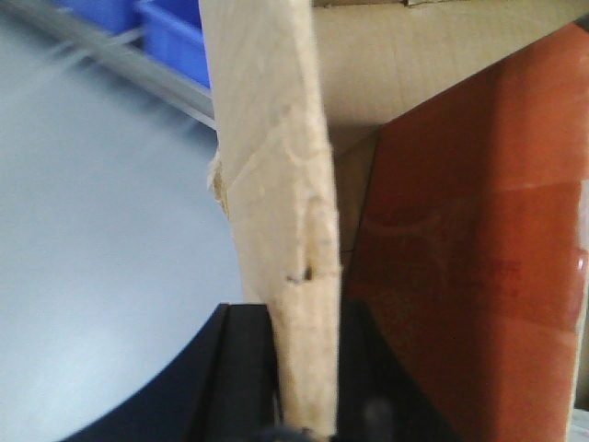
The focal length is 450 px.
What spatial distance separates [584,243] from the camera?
132mm

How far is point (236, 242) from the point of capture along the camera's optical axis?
0.164 m

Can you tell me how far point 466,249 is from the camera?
0.587ft

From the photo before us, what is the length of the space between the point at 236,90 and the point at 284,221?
5.3 cm

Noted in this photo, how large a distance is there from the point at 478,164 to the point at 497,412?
93mm

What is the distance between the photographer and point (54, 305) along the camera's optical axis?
117.3 centimetres

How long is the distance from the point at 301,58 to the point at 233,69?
2.19 inches

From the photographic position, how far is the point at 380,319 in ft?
0.733

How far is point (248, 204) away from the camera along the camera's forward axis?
12.2cm

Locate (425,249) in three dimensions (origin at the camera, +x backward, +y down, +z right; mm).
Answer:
(-207, 22, 65)

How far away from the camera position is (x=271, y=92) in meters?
0.089

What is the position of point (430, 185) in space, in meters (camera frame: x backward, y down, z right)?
(-0.217, -0.007, 0.070)

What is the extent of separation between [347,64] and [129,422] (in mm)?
274

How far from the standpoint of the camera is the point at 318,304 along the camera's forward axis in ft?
0.264

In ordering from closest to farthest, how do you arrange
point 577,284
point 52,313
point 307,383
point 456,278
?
point 307,383 → point 577,284 → point 456,278 → point 52,313

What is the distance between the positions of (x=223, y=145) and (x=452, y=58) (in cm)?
20.9

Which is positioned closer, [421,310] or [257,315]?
[257,315]

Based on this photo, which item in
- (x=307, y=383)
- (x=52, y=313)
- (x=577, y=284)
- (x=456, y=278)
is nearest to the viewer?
(x=307, y=383)

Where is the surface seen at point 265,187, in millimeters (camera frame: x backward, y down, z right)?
(-100, -3, -4)

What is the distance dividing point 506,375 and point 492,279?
0.106ft

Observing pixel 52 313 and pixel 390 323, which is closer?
pixel 390 323

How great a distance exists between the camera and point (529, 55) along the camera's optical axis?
16.8 cm
